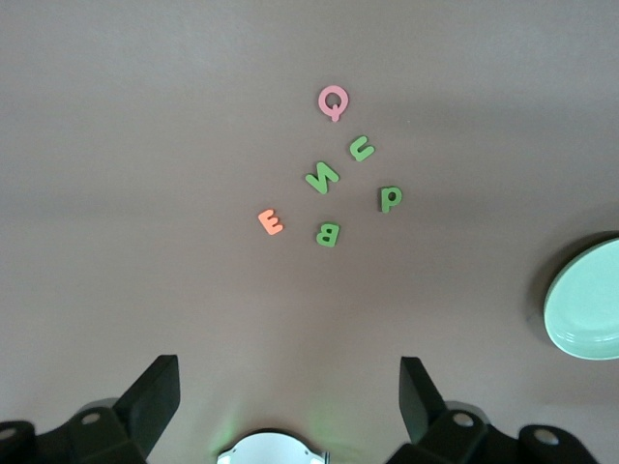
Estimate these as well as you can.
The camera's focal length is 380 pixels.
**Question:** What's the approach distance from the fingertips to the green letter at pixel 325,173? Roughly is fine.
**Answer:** 301 mm

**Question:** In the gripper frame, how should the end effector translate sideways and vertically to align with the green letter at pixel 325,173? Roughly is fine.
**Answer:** 25 mm to the right, then 112 mm up

